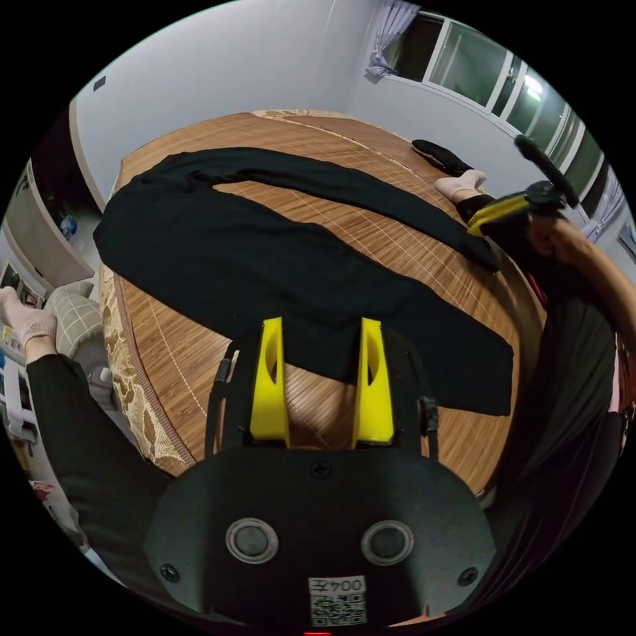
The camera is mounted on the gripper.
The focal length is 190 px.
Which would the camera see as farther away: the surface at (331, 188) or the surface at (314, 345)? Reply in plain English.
The surface at (331, 188).
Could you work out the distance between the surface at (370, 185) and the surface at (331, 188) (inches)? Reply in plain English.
Around 4.8 inches, point to point.
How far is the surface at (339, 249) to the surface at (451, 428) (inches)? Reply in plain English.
Around 12.7 inches, point to point.
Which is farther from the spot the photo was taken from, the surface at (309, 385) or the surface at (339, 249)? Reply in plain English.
Farther: the surface at (339, 249)
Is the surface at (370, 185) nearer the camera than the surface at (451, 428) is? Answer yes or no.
No.
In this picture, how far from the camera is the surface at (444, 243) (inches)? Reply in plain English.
14.5 inches from the camera.
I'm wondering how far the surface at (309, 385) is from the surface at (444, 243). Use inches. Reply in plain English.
That's roughly 17.4 inches.
